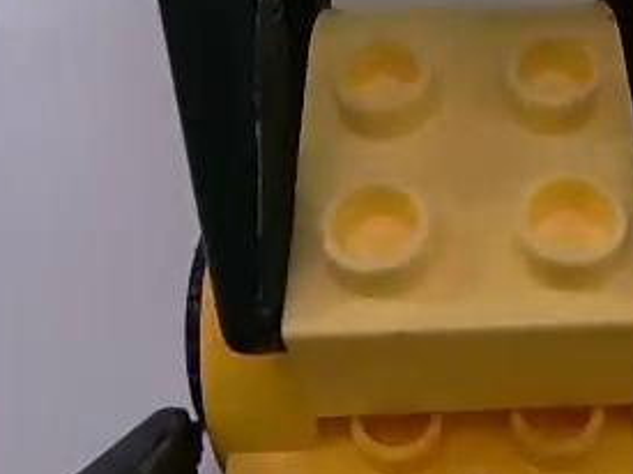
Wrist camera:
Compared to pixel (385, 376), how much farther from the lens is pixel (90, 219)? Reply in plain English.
By about 6.0 cm.

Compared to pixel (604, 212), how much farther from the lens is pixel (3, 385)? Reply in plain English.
By about 5.3 cm.

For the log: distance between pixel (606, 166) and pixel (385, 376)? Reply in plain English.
That's roughly 2.8 cm.

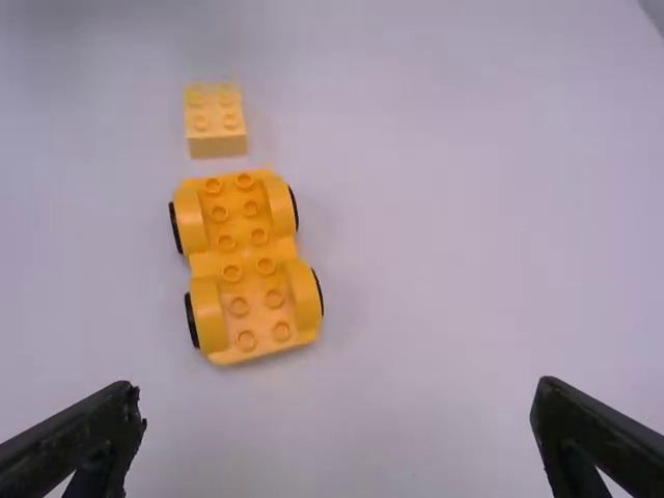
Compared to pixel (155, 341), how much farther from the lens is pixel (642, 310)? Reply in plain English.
By about 6.3 cm.

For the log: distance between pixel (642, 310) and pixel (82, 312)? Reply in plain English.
That's roughly 32.5 cm.

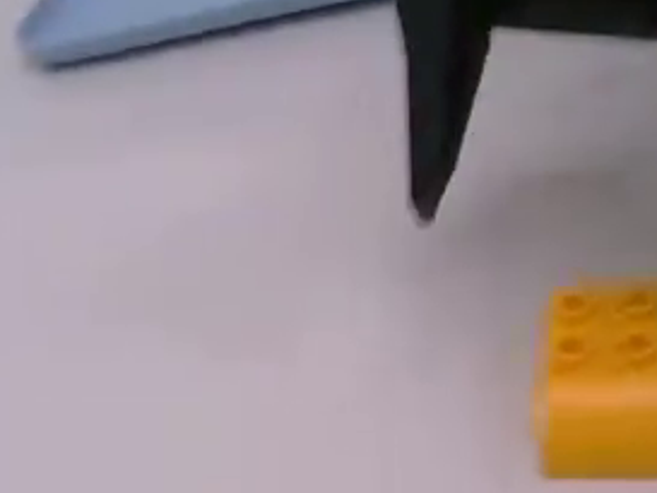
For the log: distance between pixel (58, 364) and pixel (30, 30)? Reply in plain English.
That's roughly 28.5 cm.

